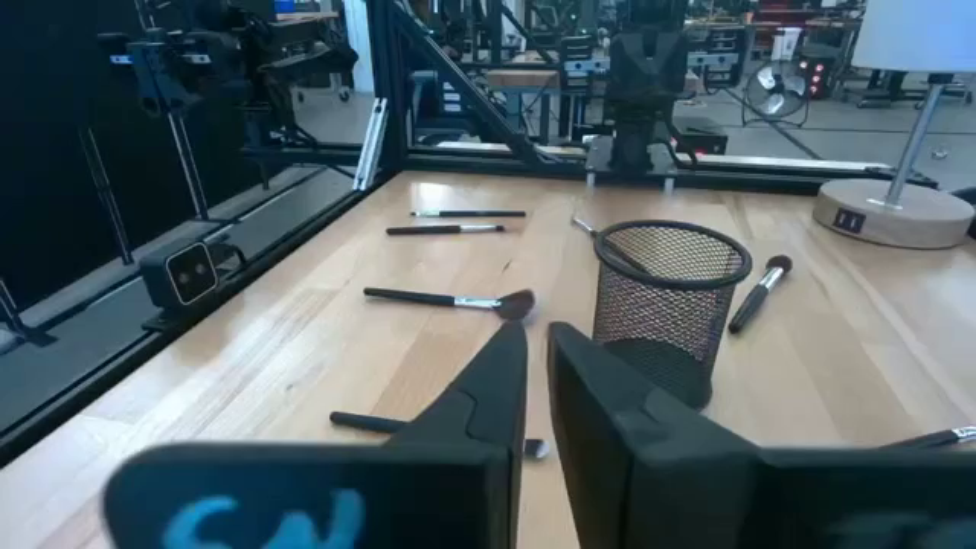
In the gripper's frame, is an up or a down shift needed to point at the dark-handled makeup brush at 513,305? Down.
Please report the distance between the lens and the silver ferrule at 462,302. 472 mm.
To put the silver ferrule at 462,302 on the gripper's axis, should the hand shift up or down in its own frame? Down.
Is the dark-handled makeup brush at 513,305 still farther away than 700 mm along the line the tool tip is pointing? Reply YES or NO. NO.
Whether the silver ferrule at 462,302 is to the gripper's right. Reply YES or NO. NO.
